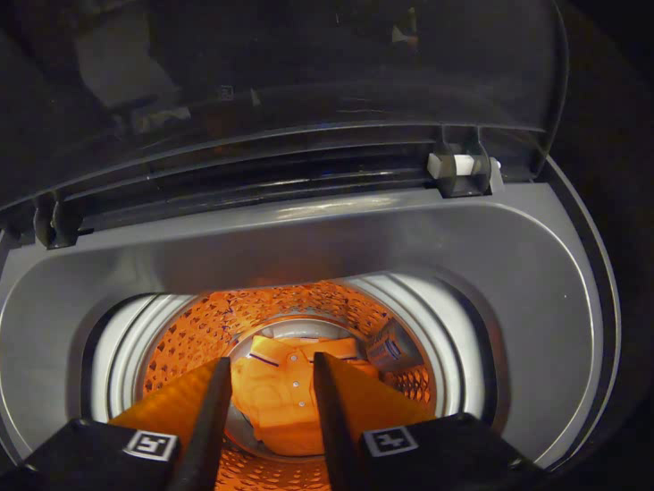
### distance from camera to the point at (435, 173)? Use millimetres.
The point at (435, 173) sits about 135 mm away.

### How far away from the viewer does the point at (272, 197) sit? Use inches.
Around 5.2 in.

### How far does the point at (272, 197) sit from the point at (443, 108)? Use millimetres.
Looks like 92 mm.

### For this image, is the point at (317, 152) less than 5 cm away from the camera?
nope

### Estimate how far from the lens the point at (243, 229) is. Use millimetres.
Estimated at 124 mm.

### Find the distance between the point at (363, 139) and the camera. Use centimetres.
12.2 cm.

